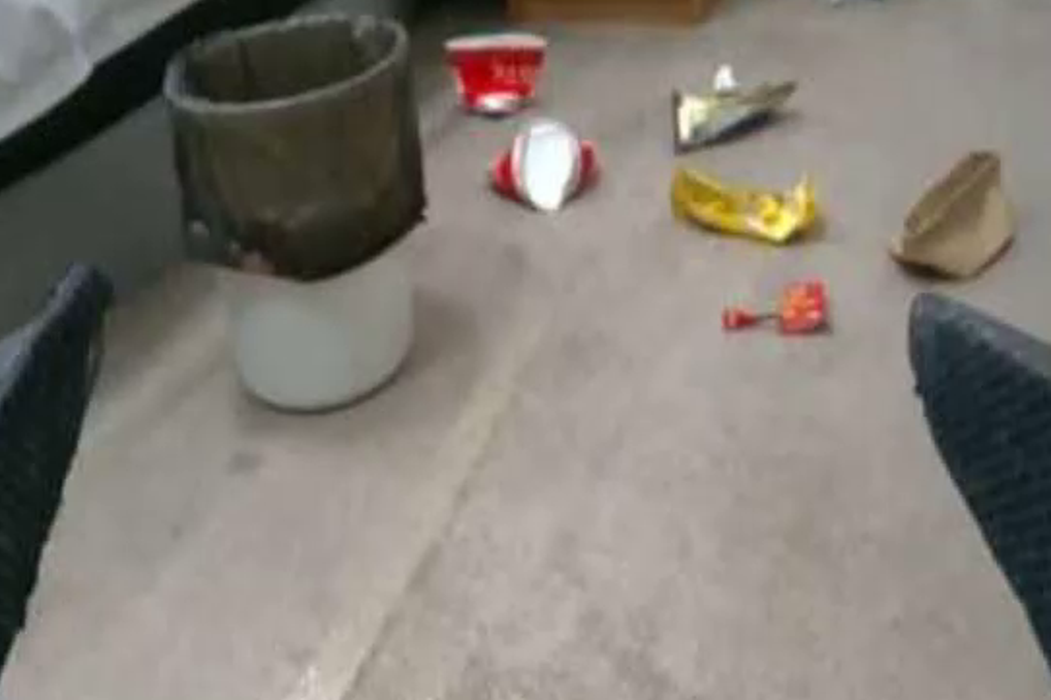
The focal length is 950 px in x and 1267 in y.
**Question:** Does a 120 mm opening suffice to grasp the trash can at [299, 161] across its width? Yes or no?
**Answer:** no

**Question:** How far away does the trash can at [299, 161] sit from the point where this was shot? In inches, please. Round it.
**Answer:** The depth is 34 in.

